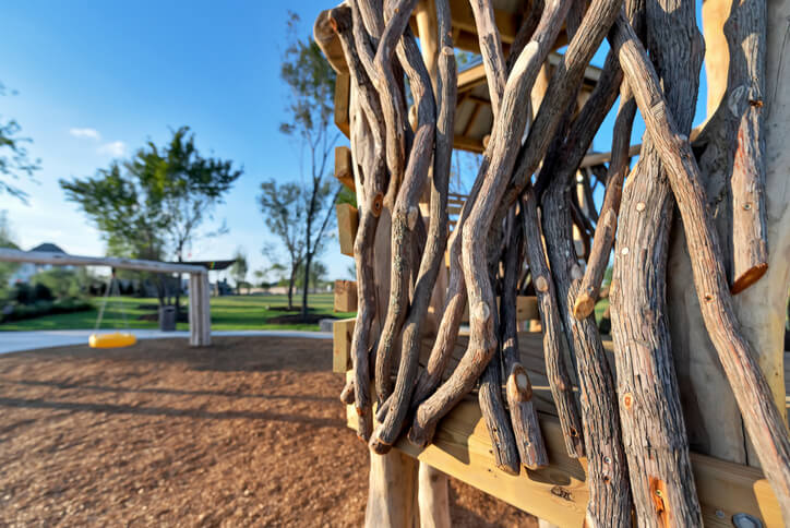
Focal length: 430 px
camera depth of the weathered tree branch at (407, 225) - 99.0 cm.
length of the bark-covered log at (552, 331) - 52.8 cm.
